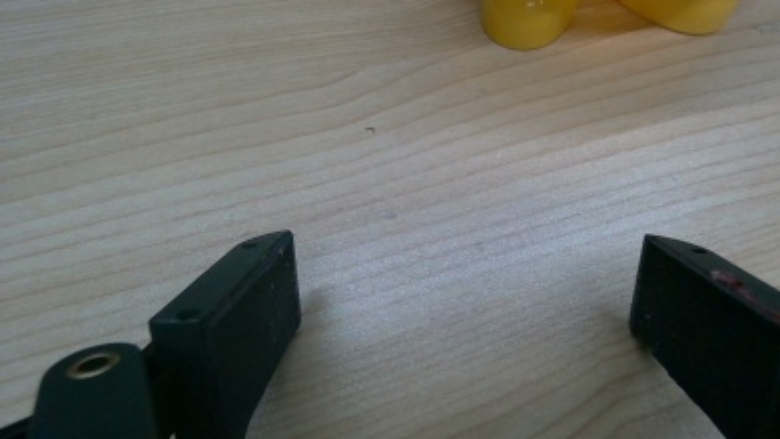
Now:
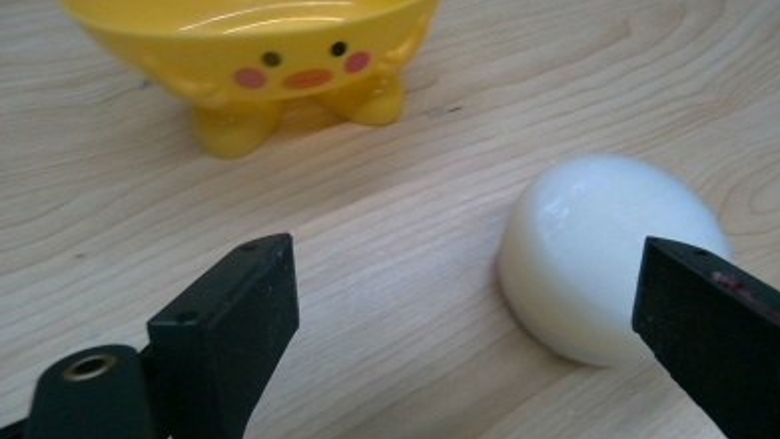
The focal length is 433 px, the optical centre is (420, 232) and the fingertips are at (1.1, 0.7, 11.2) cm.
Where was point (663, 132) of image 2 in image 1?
out of view
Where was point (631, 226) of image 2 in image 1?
out of view
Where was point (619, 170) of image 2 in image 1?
out of view
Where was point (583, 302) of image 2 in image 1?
out of view
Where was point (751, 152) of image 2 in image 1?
out of view
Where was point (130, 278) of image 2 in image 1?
[424, 161]
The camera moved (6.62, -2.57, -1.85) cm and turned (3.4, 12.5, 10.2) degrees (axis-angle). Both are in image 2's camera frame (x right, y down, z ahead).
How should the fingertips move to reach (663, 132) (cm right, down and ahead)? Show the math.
In image 1: out of view, so can't triangulate
Depth by eye ≈ 20.4 cm
Right of the camera = (x - centre x) · depth / focal length = (663 - 420) · 20.4 / 433 = 11.4 cm
Down from the camera = (y - centre y) · depth / focal length = (132 - 232) · 20.4 / 433 = -4.7 cm
Offset = (right, down, depth) - fingertips = (11.4, -4.7, 20.4) - (1.1, 0.7, 11.2) = (10.3, -5.4, 9.2) cm
Between the fingers? no
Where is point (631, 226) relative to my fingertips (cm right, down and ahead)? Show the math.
In image 1: out of view, so can't triangulate
Depth by eye ≈ 12.4 cm
Right of the camera = (x - centre x) · depth / focal length = (631 - 420) · 12.4 / 433 = 6.0 cm
Down from the camera = (y - centre y) · depth / focal length = (226 - 232) · 12.4 / 433 = -0.2 cm
Offset = (right, down, depth) - fingertips = (6.0, -0.2, 12.4) - (1.1, 0.7, 11.2) = (4.9, -0.9, 1.2) cm
Between the fingers? maybe
